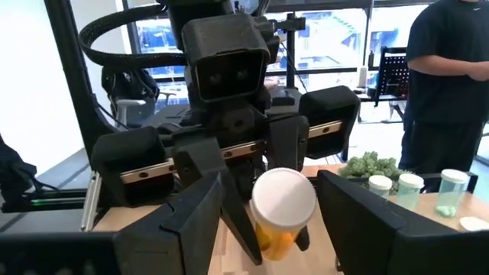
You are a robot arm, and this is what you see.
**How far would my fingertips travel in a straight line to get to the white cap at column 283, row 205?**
It's 12 millimetres.

